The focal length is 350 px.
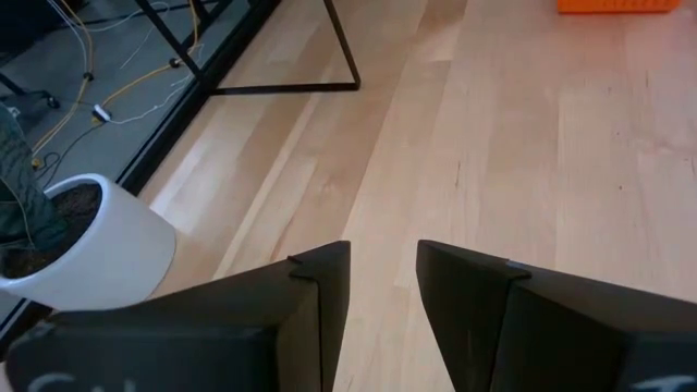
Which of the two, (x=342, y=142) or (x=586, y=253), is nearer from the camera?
(x=586, y=253)

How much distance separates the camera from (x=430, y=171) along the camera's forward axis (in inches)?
11.32

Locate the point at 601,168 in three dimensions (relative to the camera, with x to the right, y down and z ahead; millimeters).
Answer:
(176, -21, 245)

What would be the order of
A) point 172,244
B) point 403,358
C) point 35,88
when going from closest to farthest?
point 403,358
point 172,244
point 35,88

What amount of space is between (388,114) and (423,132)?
4.7 centimetres

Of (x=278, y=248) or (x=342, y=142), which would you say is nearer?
(x=278, y=248)

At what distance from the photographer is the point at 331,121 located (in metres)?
0.369

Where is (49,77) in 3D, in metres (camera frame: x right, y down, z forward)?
(-1.861, -0.739, 2.149)

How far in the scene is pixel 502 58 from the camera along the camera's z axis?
0.356 m

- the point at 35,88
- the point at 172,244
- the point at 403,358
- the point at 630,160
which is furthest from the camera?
the point at 35,88

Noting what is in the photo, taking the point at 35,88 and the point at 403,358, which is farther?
the point at 35,88

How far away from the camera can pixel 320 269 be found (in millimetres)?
69

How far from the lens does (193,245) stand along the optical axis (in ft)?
1.027

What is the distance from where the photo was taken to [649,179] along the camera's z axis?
230 mm

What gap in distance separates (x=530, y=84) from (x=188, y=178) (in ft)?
1.162

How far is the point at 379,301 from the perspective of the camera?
0.759 feet

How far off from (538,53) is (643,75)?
0.089 m

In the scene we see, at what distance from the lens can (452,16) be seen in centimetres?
43.6

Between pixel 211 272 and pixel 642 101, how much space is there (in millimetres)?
367

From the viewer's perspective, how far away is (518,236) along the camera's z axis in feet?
0.756

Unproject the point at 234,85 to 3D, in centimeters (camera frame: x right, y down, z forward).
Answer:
(-16.1, -15.5, 48.5)

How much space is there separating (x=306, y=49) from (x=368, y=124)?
212 mm

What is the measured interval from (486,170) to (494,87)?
105 millimetres
